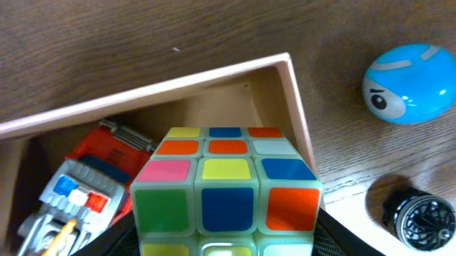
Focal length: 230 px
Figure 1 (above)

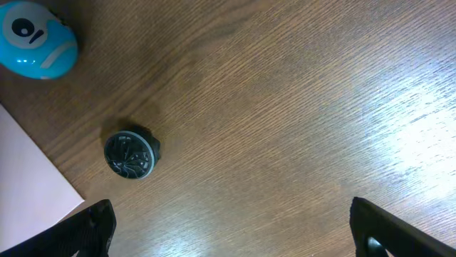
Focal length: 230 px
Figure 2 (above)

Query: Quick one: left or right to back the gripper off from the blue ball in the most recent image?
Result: right
